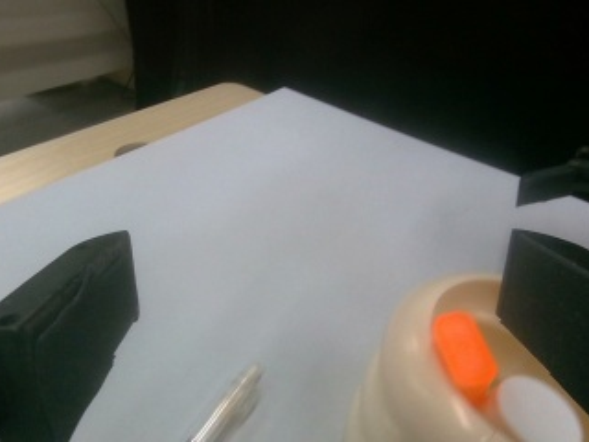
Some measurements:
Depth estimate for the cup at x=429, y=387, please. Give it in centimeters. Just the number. 13.5
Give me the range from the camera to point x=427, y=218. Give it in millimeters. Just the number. 385
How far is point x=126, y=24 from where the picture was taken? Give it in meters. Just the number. 1.531
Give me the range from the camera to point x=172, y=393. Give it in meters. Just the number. 0.215
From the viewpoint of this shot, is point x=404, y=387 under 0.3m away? Yes.
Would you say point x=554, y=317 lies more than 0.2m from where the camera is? No.
